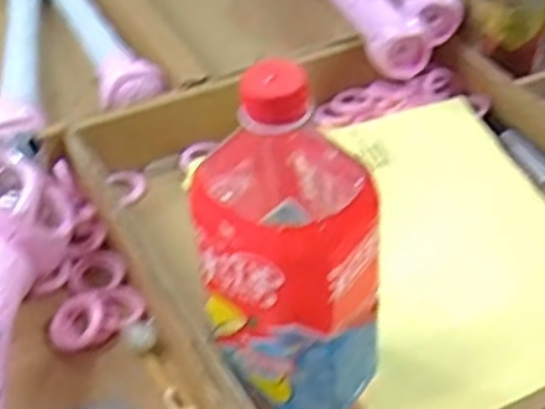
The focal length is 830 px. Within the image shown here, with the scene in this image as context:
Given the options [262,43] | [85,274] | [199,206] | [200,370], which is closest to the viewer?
[199,206]

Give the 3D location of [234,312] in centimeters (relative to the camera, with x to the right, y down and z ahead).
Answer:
(-2.1, 5.8, 44.5)

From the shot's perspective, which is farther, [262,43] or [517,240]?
[262,43]

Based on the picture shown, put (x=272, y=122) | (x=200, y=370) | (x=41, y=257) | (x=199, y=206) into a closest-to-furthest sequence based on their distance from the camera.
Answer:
1. (x=272, y=122)
2. (x=199, y=206)
3. (x=200, y=370)
4. (x=41, y=257)

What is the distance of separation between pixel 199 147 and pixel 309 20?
22.8 centimetres

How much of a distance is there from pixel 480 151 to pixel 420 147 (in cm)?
4.7

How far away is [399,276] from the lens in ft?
1.933

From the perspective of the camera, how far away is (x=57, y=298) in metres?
0.573

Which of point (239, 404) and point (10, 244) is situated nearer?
point (239, 404)

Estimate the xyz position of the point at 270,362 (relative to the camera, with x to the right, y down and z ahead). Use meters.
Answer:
(-0.001, 0.086, 0.449)

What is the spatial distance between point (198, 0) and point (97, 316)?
0.421 meters

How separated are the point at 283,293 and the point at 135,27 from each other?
0.421 m

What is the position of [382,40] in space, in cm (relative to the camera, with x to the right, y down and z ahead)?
(8.7, -13.0, 66.5)

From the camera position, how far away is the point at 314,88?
0.742m

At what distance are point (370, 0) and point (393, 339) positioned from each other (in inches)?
13.08

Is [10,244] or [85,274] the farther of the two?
[85,274]

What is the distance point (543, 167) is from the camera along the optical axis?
64.2 cm

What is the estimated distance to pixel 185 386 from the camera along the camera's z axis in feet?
1.649

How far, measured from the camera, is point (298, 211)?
1.555 ft

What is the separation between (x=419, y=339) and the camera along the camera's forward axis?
1.712ft

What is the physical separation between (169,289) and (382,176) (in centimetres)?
21.5

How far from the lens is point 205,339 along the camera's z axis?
47.9 centimetres

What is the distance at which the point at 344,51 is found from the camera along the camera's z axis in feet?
2.319
